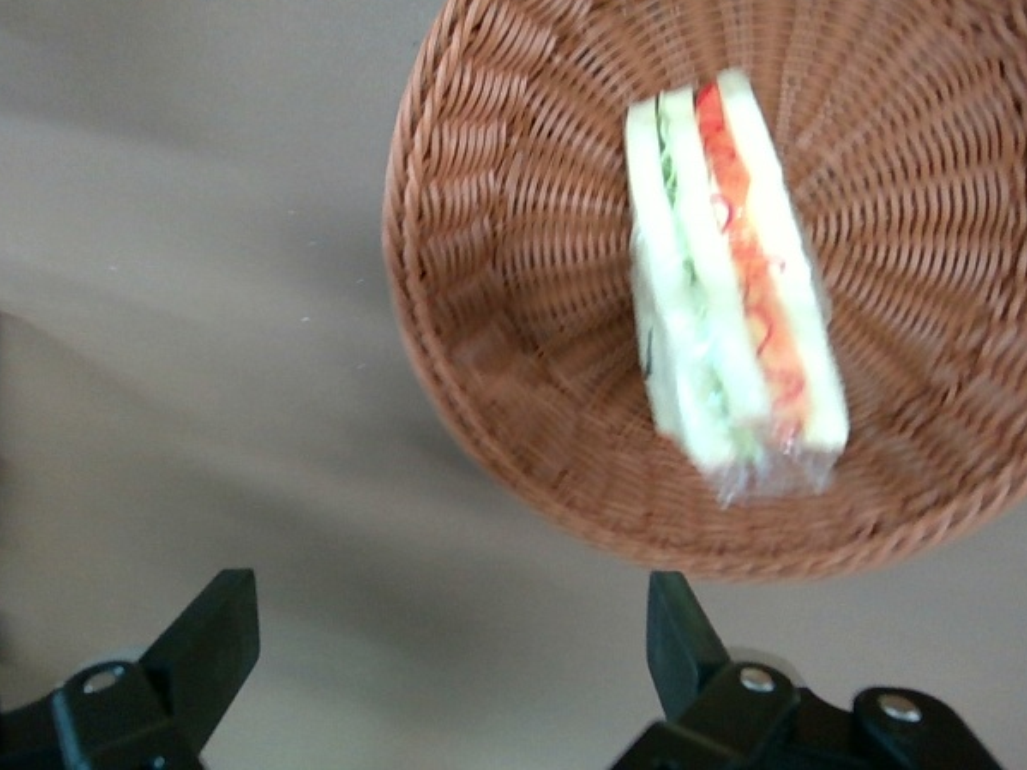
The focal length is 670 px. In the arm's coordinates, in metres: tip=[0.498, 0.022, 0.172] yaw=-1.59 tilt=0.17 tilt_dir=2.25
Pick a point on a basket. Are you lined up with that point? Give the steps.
Basket: pixel (503, 292)
Where the gripper would land: (519, 396)
Offset right in the image ≈ -0.009 m
Offset up in the image ≈ 0.045 m
Image right, in the arm's axes = (cos(yaw), sin(yaw)) = (cos(-1.59), sin(-1.59)) = (-0.019, -1.000)
Image up, in the arm's axes = (-sin(yaw), cos(yaw)) = (1.000, -0.019)
Move = offset right × image right + offset up × image up = -0.009 × (-0.019, -1.000) + 0.045 × (1.000, -0.019) = (0.045, 0.008) m
New position = tip + move = (0.498, 0.022) + (0.045, 0.008) = (0.543, 0.030) m
Length of the move = √(0.045² + 0.008²) = 0.046 m
Lined up (within 0.02 m)? 0.046 ≥ 0.02, so no
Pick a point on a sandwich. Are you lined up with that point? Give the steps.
Sandwich: pixel (734, 292)
Where the gripper would land: (519, 396)
Offset right in the image ≈ 0.076 m
Offset up in the image ≈ 0.059 m
Image right, in the arm's axes = (cos(yaw), sin(yaw)) = (cos(-1.59), sin(-1.59)) = (-0.019, -1.000)
Image up, in the arm's axes = (-sin(yaw), cos(yaw)) = (1.000, -0.019)
Move = offset right × image right + offset up × image up = 0.076 × (-0.019, -1.000) + 0.059 × (1.000, -0.019) = (0.058, -0.077) m
New position = tip + move = (0.498, 0.022) + (0.058, -0.077) = (0.556, -0.055) m
Length of the move = √(0.058² + (-0.077)²) = 0.096 m
Lined up (within 0.02 m)? 0.096 ≥ 0.02, so no
